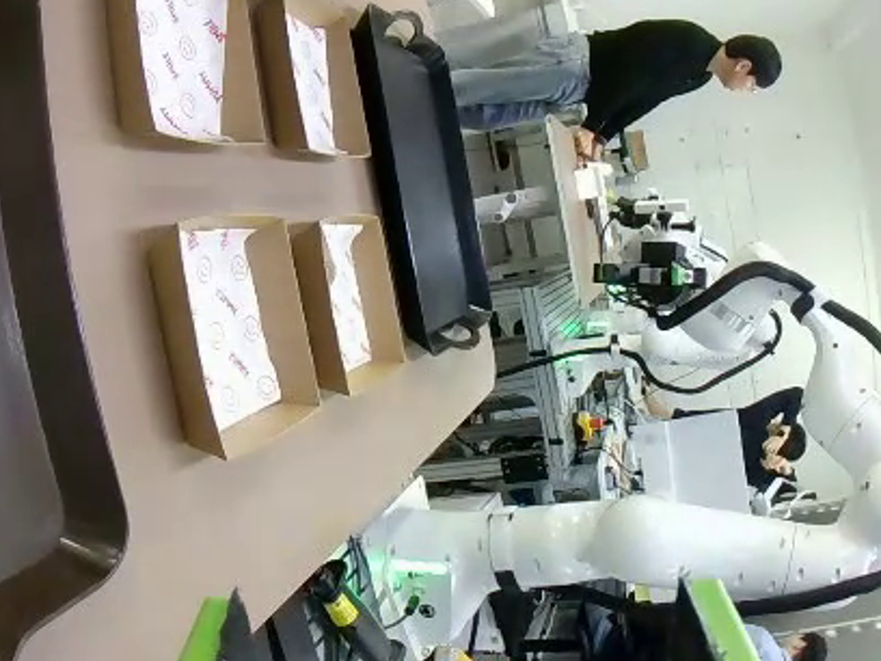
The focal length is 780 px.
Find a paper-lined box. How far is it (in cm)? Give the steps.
Position in the image: (223, 277)
Edges: (213, 217), (257, 446)
Size in pixels = √((257 − 213)² + (446 − 217)²) = 233 px
Physical size ≈ 15.6 cm
Depth = focal length × physical size / size in pixels = 780 × 15.6 / 233 = 52.2 cm
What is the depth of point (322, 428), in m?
0.62
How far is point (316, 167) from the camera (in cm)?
66.8
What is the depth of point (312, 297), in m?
0.60
